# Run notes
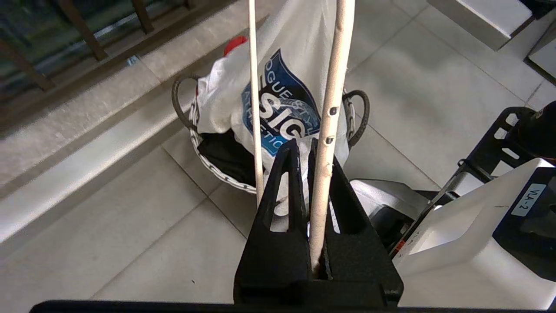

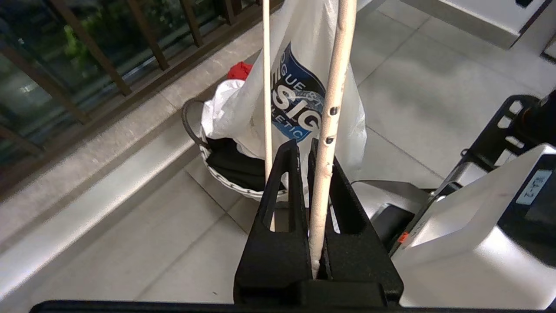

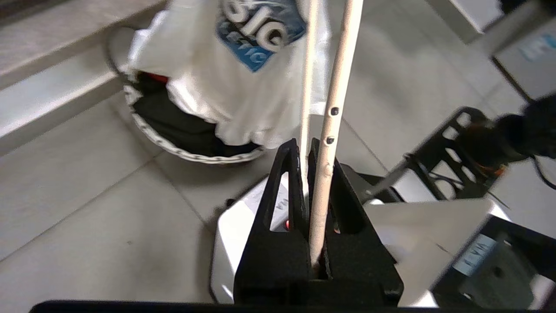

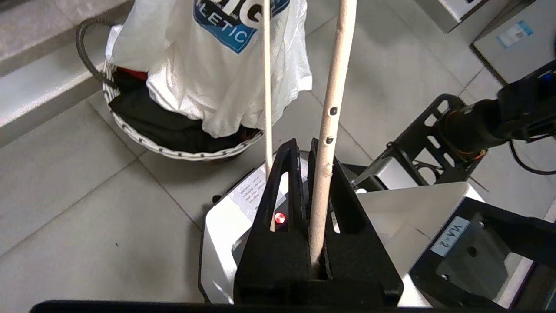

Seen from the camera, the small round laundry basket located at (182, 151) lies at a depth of 58.8 centimeters.
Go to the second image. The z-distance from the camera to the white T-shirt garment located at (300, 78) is 41.9 centimeters.
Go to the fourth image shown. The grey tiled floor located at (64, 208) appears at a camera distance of 77.1 centimeters.
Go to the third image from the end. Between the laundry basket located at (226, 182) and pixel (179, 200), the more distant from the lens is pixel (179, 200).
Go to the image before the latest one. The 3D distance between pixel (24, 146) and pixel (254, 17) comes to 82.1 centimeters.
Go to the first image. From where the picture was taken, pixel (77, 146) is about 65.0 centimeters away.
